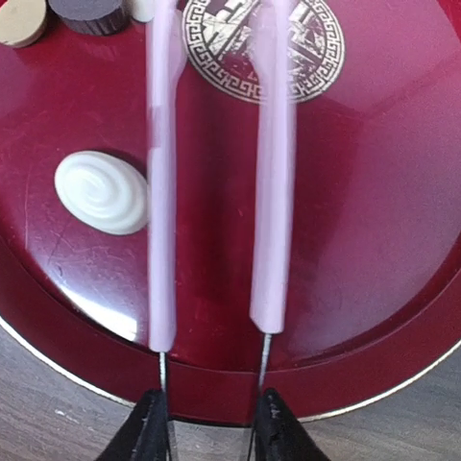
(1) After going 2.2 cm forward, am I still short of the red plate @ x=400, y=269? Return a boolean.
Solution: true
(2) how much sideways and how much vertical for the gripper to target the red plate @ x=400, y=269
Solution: right by 8.1 cm / up by 2.2 cm
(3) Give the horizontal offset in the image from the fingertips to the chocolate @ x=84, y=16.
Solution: left by 4.8 cm
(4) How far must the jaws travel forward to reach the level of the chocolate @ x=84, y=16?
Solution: 6.1 cm
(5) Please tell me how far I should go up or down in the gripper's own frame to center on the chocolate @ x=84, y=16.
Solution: up by 12.0 cm
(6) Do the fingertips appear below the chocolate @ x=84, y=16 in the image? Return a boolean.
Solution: true
